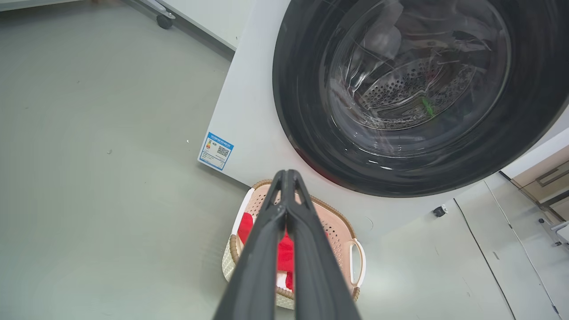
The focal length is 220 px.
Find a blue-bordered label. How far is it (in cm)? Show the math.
Pixel: (216, 150)
Edge pixels: (203, 145), (228, 158)
Apparent span = sqrt((228 - 203)^2 + (158 - 145)^2) = 28 px
Real span: about 7.2 cm
Distance from the camera = focal length * real span / apparent span = 220 * 7.2 / 28 = 56.6 cm
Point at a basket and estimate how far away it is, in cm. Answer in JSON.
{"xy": [336, 226], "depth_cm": 56.0}
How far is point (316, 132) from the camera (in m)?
0.452
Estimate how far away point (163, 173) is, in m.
0.565
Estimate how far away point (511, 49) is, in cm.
31.0
